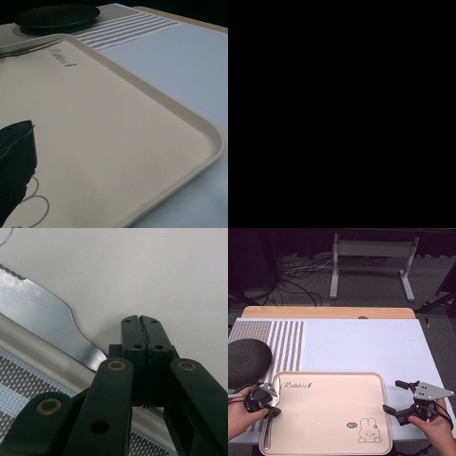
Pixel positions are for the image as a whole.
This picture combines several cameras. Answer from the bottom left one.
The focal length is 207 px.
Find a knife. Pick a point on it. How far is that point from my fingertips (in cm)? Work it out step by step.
Where the fingertips would meet: pixel (142, 345), depth ≈ 11.2 cm
Knife: pixel (25, 307), depth ≈ 10.2 cm
Ahead = object depth − fingertip depth = 10.2 − 11.2 = -1.0 cm
Right of the fingertips ≈ -5.9 cm
Down from the fingertips ≈ -1.9 cm
Distance = √(ahead² + right² + down²) = √((-1.0)² + (-5.9)² + (-1.9)²) = 6.3 cm
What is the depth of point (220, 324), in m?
0.122
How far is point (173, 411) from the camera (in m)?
0.075
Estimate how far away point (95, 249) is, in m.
0.109
